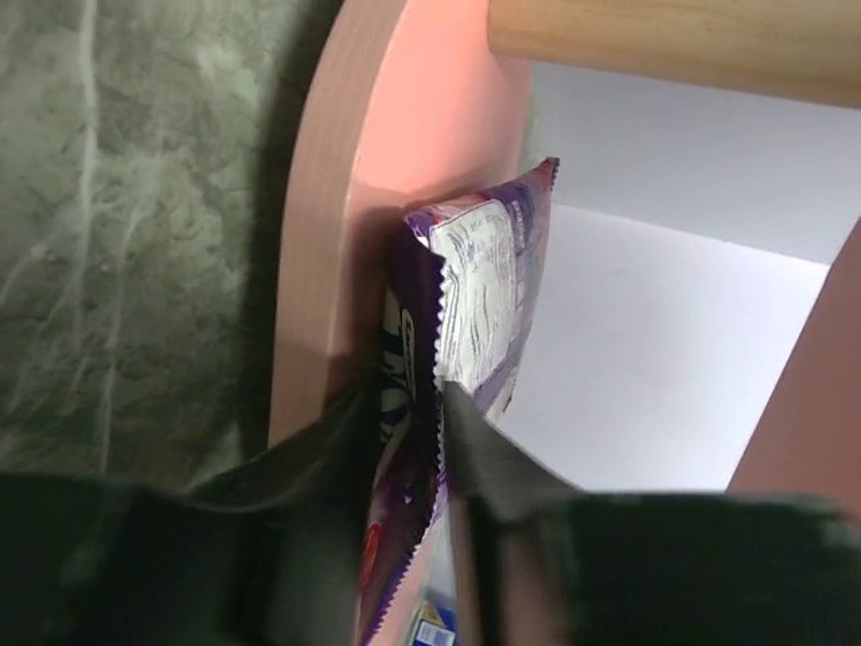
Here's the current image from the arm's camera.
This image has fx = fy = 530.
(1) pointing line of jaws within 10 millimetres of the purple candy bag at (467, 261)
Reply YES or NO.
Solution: NO
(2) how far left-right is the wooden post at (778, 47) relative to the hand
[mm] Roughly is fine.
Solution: right: 100
